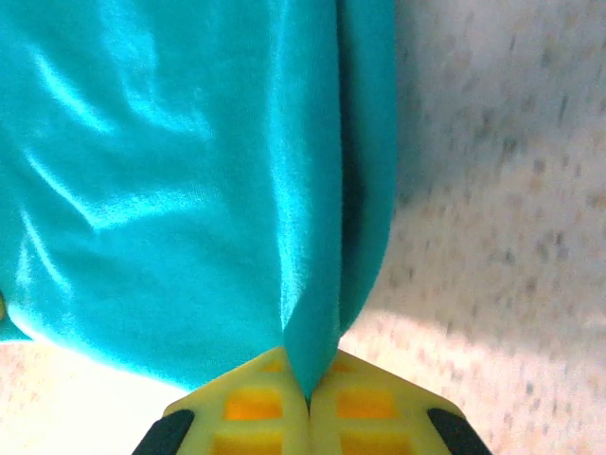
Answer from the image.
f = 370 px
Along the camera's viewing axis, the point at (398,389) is 7.0 centimeters out.
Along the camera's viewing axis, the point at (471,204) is 8.9 centimeters out.
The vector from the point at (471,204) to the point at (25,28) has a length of 15.1 centimeters.
